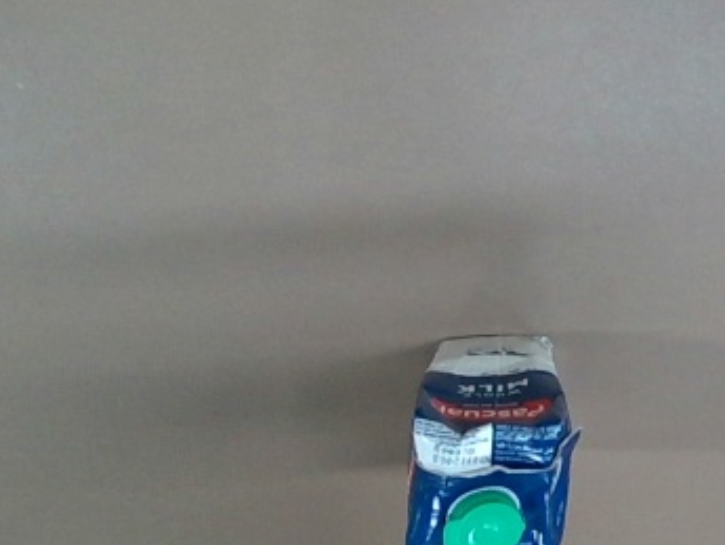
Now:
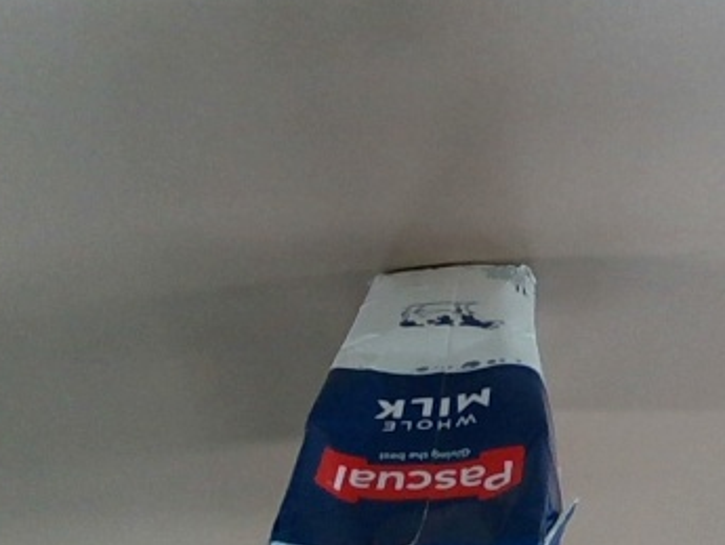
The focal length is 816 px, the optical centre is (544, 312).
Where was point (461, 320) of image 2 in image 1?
[506, 353]
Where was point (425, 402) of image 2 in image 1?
[487, 386]
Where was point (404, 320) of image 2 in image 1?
[469, 353]
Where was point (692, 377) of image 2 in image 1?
[662, 423]
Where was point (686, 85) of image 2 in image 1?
[651, 217]
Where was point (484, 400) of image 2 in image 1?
[524, 383]
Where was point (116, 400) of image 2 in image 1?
[248, 432]
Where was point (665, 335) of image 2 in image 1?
[642, 390]
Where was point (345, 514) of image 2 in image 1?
[451, 417]
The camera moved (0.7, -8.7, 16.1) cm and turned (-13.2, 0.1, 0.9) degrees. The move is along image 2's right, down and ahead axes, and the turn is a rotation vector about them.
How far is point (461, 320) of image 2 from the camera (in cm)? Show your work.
Match in image 1: (506, 353)
Lens distortion: small
Without the rotation = (506, 353) rotated by (13.2, -0.1, -0.9) degrees = (503, 164)
Shift in y = 164 - 320 = -156 px
Pixels from centre = 164 - 312 = -148 px
Depth = (focal length * move down - pixels from centre * move ahead) / shift = (816 * (-8.7) - (-148) * 16.1) / (-156) = (-7099.2 - (-2382.8)) / (-156) = -4716.4 / (-156) = 30.2 cm
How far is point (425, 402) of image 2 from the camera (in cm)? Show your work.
Match in image 1: (487, 386)
Lens distortion: small
Without the rotation = (487, 386) rotated by (13.2, -0.1, -0.9) degrees = (485, 198)
Shift in y = 198 - 402 = -204 px
Pixels from centre = 198 - 312 = -114 px
Depth = (focal length * move down - pixels from centre * move ahead) / shift = (816 * (-8.7) - (-114) * 16.1) / (-204) = (-7099.2 - (-1835.4)) / (-204) = -5263.8 / (-204) = 25.8 cm
